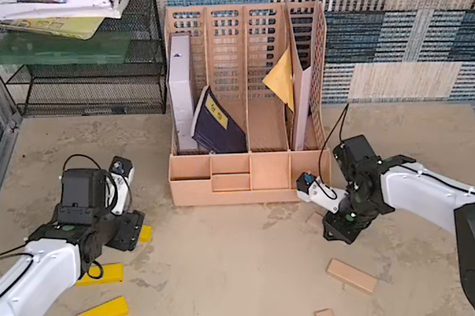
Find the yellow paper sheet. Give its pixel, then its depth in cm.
(281, 78), 92.3 cm
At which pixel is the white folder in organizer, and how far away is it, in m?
(181, 72), 1.002 m
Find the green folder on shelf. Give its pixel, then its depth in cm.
(109, 47), 106.0 cm
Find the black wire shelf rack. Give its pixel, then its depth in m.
(117, 63), 0.959 m
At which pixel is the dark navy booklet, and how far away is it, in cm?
(211, 117), 105.3 cm
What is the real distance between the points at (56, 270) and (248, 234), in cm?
48.8
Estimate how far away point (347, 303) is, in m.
0.924
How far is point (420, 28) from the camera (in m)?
1.110
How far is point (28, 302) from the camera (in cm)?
51.6
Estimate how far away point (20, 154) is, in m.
1.150
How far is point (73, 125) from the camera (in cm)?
120.6
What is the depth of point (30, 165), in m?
1.142
